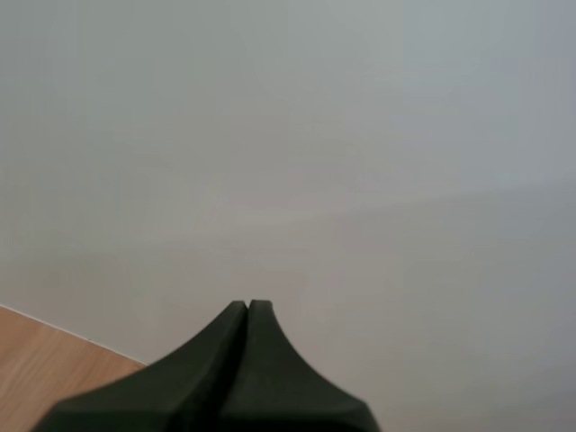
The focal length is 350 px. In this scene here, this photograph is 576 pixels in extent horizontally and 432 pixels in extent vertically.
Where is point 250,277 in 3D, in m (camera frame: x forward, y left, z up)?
(0.320, 0.036, -0.053)

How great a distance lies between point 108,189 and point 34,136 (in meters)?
0.067

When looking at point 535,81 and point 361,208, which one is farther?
point 361,208

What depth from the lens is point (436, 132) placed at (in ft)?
0.685

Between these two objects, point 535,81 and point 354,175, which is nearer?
point 535,81

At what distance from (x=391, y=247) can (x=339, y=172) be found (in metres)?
0.075

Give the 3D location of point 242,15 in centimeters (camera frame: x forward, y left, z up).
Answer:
(19.2, 2.6, 11.3)

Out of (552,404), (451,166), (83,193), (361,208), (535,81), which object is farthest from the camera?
(552,404)

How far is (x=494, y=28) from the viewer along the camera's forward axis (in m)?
0.173

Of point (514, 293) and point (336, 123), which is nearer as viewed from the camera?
point (336, 123)

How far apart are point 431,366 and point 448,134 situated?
0.242m

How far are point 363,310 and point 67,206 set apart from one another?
28.6cm

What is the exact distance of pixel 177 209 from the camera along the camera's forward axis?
289 millimetres

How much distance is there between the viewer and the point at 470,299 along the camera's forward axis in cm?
28.0

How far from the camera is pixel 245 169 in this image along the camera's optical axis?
0.826ft

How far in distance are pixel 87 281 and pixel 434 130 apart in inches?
14.85

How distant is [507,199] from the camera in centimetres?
22.4

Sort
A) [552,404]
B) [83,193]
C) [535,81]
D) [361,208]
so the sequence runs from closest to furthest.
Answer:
[535,81], [361,208], [83,193], [552,404]

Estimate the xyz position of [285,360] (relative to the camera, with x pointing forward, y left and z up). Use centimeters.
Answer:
(7.5, 0.1, -3.0)

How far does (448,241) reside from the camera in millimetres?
253

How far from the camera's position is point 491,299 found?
0.276 metres

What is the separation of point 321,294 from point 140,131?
199mm

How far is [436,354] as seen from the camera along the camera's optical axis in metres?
0.329
